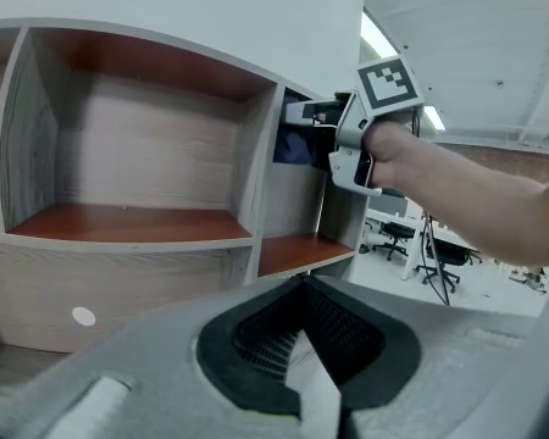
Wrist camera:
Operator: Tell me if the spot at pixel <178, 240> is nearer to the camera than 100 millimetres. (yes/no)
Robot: No.
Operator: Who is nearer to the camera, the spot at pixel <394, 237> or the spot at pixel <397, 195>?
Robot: The spot at pixel <397, 195>.
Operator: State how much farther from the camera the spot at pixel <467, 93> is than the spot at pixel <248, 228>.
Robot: About 1300 millimetres.
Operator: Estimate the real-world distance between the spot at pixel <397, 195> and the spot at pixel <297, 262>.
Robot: About 2427 millimetres.
